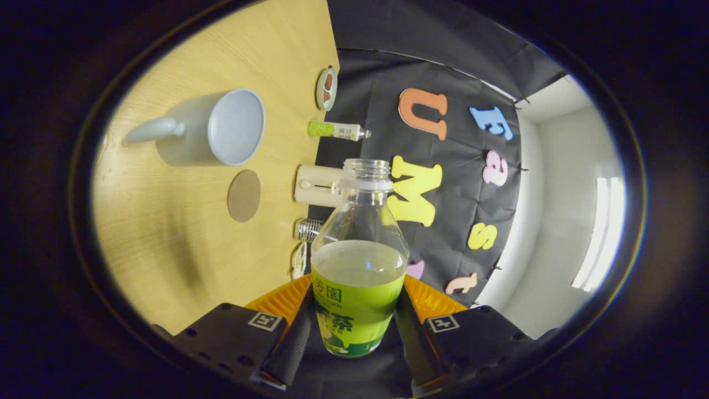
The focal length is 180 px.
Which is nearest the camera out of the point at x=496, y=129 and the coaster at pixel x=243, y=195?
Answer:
Between the point at x=496, y=129 and the coaster at pixel x=243, y=195, the one more in the foreground is the coaster at pixel x=243, y=195.
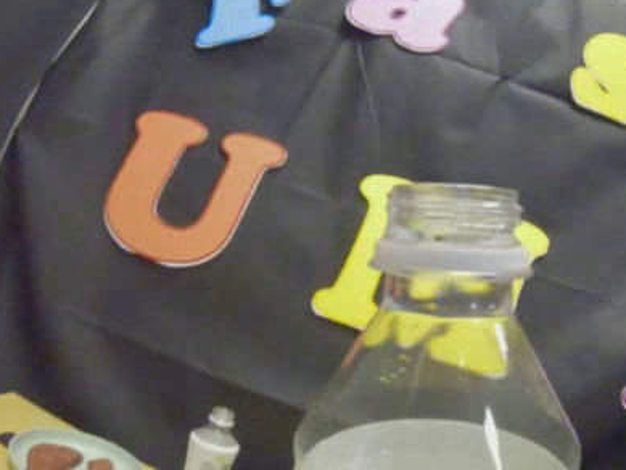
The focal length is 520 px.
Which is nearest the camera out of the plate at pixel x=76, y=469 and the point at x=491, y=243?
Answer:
Between the plate at pixel x=76, y=469 and the point at x=491, y=243, the one more in the foreground is the point at x=491, y=243.
